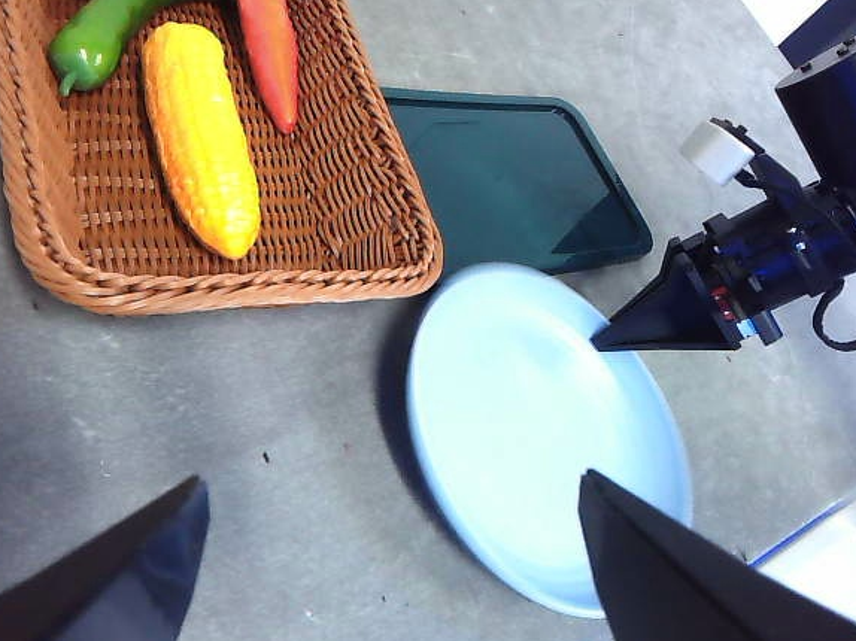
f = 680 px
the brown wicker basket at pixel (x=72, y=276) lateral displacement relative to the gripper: 122 mm to the left
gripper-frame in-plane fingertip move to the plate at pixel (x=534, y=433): 82 mm to the right; 130 mm down
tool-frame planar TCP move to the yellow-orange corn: 95 mm to the left; 44 mm up
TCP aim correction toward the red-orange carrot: 78 mm to the left; 88 mm up
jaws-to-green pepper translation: 149 mm to the left; 100 mm up; 292 mm forward
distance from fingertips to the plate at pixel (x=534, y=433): 297 mm
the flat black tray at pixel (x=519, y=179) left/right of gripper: Right
